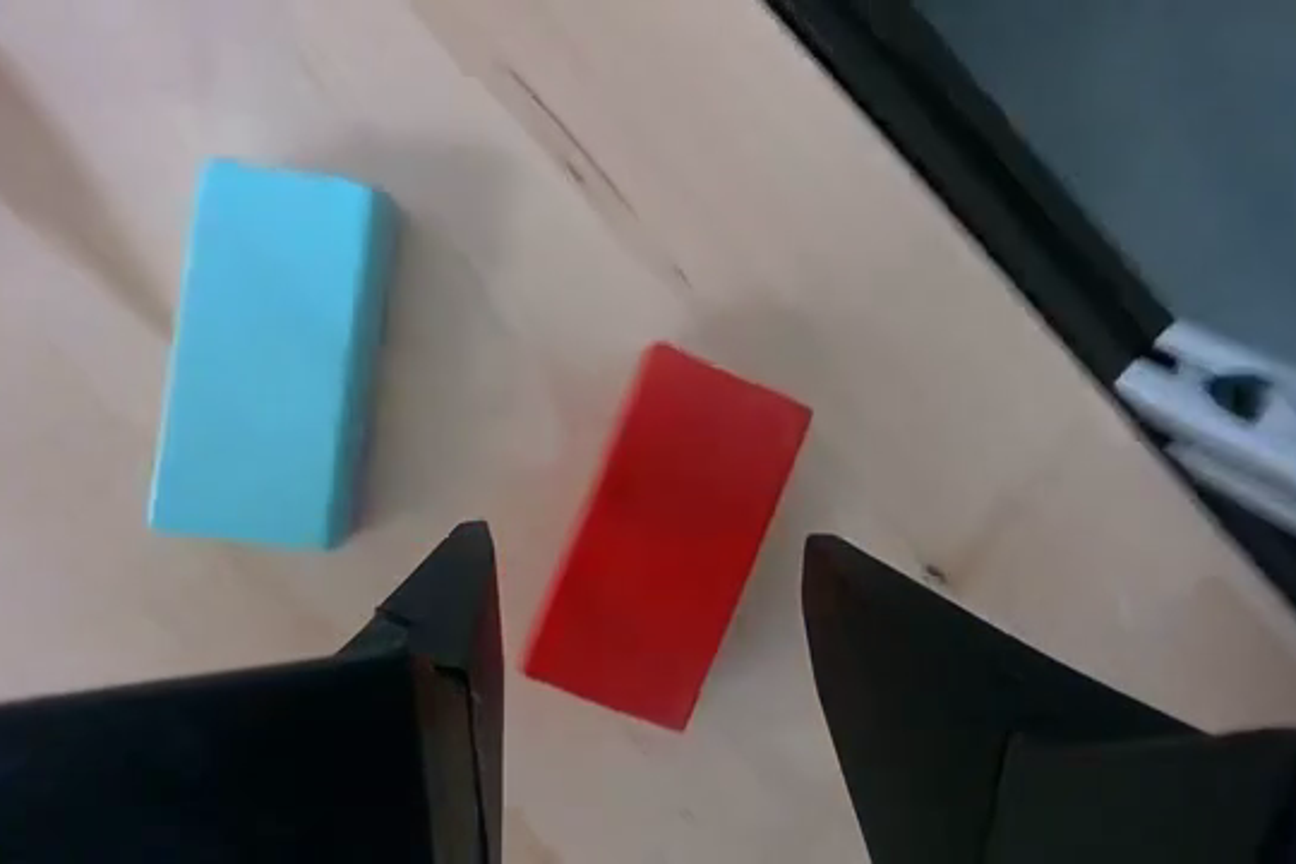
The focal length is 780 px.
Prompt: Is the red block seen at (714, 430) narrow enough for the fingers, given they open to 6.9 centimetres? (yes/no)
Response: Yes.

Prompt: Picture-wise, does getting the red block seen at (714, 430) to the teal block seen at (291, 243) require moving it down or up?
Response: Up.

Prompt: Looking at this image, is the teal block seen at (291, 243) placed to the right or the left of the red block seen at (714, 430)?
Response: Left.

